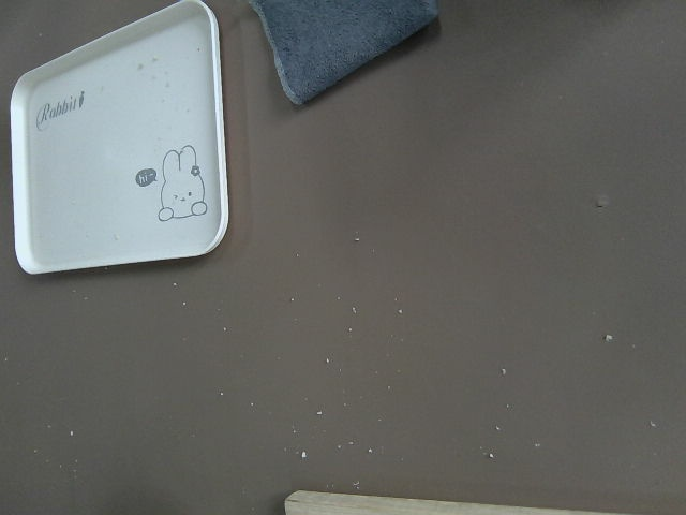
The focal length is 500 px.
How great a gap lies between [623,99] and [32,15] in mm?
616

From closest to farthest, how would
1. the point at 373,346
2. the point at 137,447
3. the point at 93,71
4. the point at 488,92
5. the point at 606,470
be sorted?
the point at 606,470 < the point at 488,92 < the point at 373,346 < the point at 137,447 < the point at 93,71

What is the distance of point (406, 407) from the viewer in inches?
13.29

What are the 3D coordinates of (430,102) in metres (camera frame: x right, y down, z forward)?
(0.058, -0.103, 0.332)

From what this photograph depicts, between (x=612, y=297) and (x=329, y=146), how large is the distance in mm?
213

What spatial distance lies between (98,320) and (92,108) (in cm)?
21.5

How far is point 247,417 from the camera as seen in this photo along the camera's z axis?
0.41 metres

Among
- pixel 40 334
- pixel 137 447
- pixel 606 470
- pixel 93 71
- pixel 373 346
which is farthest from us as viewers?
pixel 40 334

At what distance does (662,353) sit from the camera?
26.6cm

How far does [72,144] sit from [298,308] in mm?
328

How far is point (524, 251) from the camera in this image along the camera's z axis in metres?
0.30

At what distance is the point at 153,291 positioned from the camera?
460 mm

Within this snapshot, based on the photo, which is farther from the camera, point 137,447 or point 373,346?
point 137,447

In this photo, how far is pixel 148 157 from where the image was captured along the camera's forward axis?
464 millimetres

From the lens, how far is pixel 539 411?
11.66 inches

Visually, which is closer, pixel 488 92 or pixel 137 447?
pixel 488 92

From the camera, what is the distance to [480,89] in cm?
31.5

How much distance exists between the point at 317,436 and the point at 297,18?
0.32 m

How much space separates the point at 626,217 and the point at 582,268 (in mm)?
36

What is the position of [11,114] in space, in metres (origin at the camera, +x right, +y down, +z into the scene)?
(-0.377, -0.160, 0.559)

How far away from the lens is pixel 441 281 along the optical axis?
32.7 centimetres

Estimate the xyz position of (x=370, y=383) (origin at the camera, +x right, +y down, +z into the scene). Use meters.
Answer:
(0.018, 0.090, 0.351)
